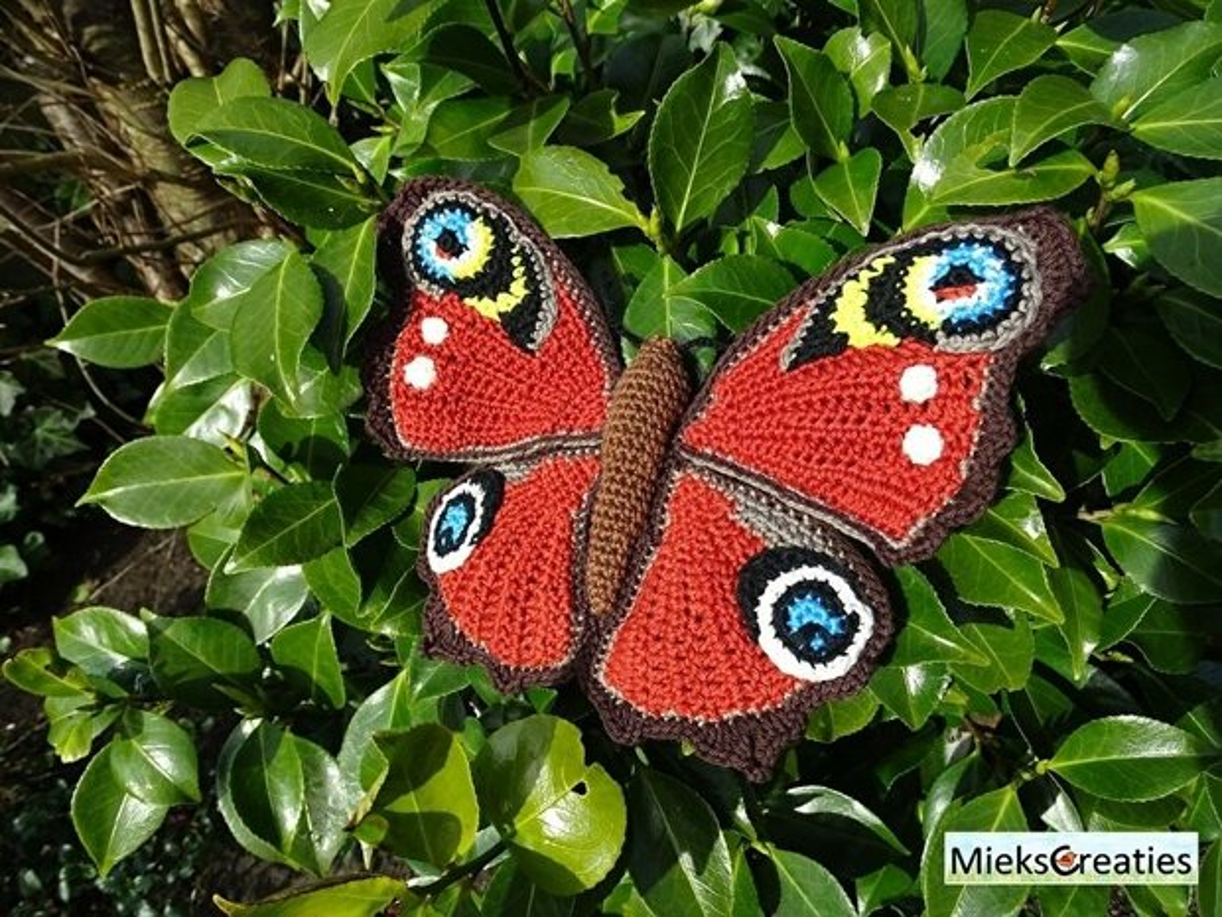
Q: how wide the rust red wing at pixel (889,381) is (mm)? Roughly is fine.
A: 99 mm
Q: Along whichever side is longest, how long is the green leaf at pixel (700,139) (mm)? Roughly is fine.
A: 74 mm
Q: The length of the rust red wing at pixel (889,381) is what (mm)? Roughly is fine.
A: 142 mm
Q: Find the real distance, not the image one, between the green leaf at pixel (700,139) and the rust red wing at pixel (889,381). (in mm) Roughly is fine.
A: 128 mm
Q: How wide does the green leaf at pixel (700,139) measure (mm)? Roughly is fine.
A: 38 mm
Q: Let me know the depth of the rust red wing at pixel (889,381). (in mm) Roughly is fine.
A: 531 mm
